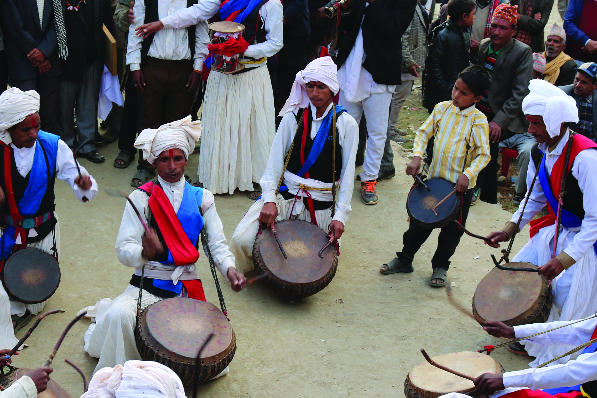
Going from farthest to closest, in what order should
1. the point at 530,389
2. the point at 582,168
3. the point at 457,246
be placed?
the point at 457,246 > the point at 582,168 > the point at 530,389

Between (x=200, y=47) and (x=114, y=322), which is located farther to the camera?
(x=200, y=47)

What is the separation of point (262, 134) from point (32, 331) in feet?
12.6

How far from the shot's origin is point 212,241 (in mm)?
5047

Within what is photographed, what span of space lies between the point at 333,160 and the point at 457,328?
148cm

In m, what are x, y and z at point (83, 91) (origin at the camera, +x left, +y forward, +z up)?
(2.08, 7.72, 1.04)

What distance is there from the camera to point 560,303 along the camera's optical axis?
17.9 feet

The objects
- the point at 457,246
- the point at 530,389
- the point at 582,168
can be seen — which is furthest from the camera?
the point at 457,246

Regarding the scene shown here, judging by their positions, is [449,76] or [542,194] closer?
[542,194]

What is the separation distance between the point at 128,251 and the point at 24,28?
3.12 m

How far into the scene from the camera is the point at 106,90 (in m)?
7.80

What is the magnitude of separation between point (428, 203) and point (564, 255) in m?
1.16

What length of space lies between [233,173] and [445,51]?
2.50m

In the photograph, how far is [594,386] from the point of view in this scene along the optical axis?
13.8ft

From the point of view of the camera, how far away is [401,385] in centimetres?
510

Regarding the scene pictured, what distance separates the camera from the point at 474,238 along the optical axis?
7.30 meters

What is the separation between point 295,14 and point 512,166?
9.60 feet

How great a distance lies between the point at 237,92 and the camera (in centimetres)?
731

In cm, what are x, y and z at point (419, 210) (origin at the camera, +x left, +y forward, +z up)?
(-88, 602, -8)

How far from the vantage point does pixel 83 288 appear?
5847 mm

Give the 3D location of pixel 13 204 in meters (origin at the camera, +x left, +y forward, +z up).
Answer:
(1.83, 5.11, -0.03)

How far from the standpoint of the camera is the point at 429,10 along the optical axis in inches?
519

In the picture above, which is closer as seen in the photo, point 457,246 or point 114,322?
point 114,322
